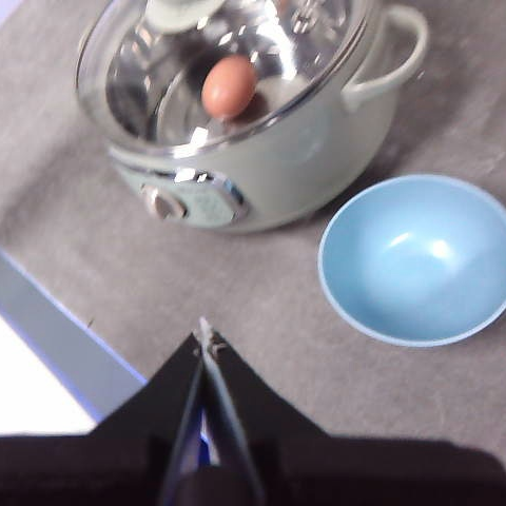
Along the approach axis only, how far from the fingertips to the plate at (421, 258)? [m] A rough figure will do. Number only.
0.21

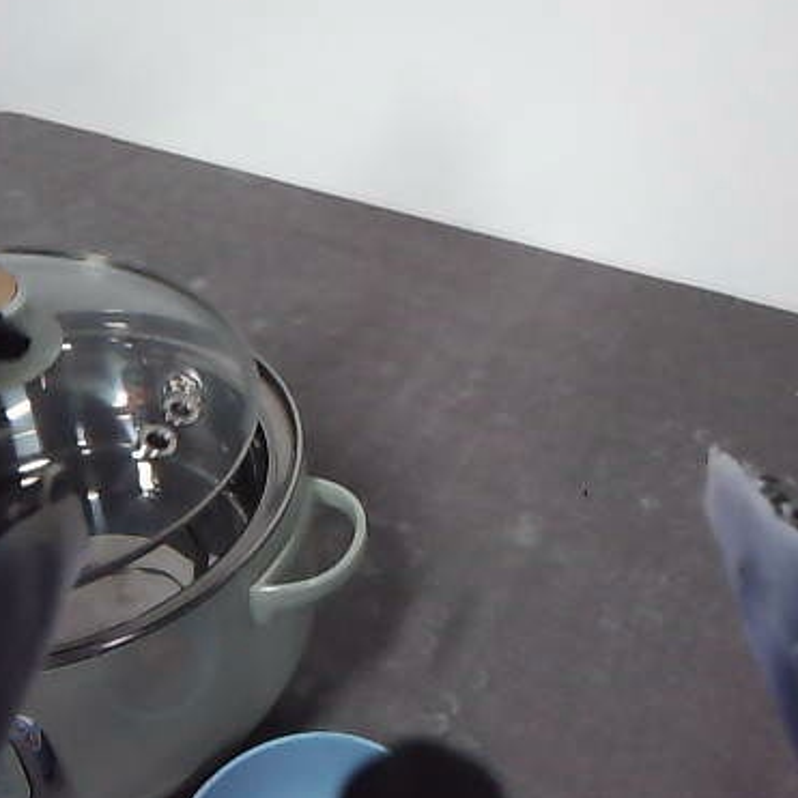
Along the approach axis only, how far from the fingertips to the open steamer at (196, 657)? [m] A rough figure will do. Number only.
0.20

